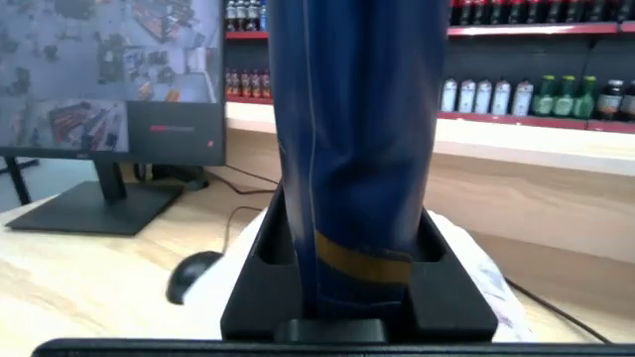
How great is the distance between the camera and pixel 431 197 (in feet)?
1.837

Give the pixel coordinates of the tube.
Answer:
(358, 129)

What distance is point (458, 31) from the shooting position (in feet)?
5.167

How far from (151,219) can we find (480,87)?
5.452 feet

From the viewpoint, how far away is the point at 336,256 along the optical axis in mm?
63

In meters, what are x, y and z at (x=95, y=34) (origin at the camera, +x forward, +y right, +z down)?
(0.531, -0.363, -0.240)

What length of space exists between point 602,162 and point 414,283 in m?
0.425

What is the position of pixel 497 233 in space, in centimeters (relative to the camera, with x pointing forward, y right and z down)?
(53.3, 29.9, 8.9)

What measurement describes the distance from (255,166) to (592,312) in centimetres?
56.3

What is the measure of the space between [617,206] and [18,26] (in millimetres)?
954

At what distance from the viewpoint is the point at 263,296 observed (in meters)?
0.070

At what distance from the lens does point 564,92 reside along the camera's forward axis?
152.8 centimetres

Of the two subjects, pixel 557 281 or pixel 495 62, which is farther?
pixel 495 62

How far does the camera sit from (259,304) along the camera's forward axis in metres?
0.068

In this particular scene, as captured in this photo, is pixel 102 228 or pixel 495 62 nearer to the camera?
pixel 102 228

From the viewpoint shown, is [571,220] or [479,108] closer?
[571,220]

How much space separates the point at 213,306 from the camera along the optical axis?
24.6cm

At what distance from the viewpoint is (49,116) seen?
1.816 ft
